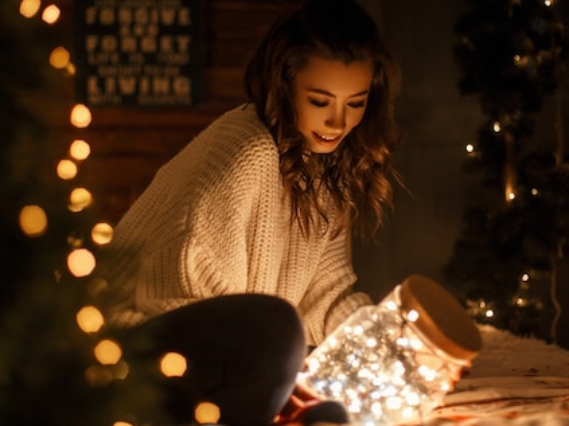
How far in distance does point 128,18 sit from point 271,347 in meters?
2.11

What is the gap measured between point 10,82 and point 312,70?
88 centimetres

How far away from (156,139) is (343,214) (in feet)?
5.16

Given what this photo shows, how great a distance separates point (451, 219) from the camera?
2.89 meters

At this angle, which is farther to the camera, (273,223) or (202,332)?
(273,223)

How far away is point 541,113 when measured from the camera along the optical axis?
285 cm

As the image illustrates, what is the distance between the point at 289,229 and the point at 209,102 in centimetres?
158

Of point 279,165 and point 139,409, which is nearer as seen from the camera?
point 139,409

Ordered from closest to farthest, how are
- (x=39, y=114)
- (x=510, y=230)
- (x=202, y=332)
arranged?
(x=39, y=114) → (x=202, y=332) → (x=510, y=230)

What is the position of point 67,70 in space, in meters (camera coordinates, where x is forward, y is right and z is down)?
(0.84, -0.20, -0.13)

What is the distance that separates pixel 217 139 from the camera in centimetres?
161

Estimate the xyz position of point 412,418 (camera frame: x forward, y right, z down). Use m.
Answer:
(1.40, 0.20, 0.32)

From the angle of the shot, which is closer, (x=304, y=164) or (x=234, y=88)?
(x=304, y=164)

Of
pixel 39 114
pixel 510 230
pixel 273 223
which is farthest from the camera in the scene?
pixel 510 230

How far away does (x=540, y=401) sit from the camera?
171 centimetres

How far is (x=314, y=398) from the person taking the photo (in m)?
1.47

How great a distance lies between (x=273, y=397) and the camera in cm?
136

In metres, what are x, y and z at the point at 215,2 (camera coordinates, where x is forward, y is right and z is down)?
(3.24, -0.25, -0.76)

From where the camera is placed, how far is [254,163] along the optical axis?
5.14ft

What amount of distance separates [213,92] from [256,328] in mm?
1993

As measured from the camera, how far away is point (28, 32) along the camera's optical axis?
0.81 meters

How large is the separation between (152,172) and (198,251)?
70.8 inches

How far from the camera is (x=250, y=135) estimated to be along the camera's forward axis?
1.59 meters
